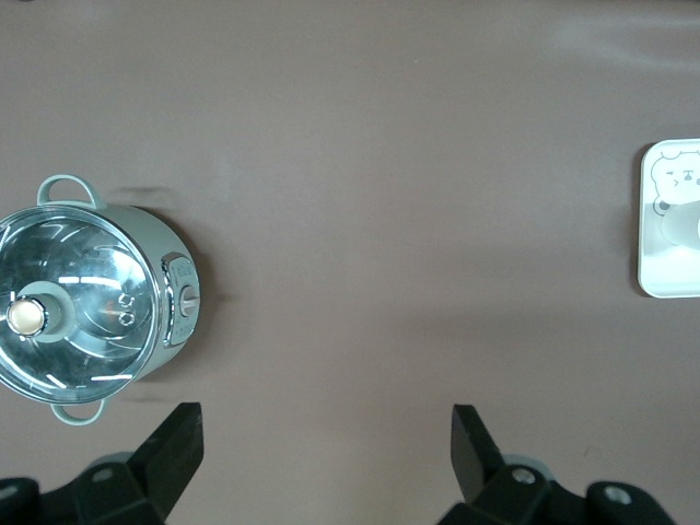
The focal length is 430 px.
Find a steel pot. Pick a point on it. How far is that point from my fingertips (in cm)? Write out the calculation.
Where the fingertips would meet: pixel (326, 427), depth ≈ 16.4 cm
Steel pot: pixel (101, 281), depth ≈ 56.1 cm
Ahead = object depth − fingertip depth = 56.1 − 16.4 = 39.7 cm
Right of the fingertips ≈ -32.6 cm
Down from the fingertips ≈ -4.3 cm
Straight-line distance = √(ahead² + right² + down²) = √(39.7² + (-32.6)² + (-4.3)²) = 51.5 cm
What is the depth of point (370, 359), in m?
0.634
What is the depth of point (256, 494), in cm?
66.2
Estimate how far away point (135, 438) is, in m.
0.659
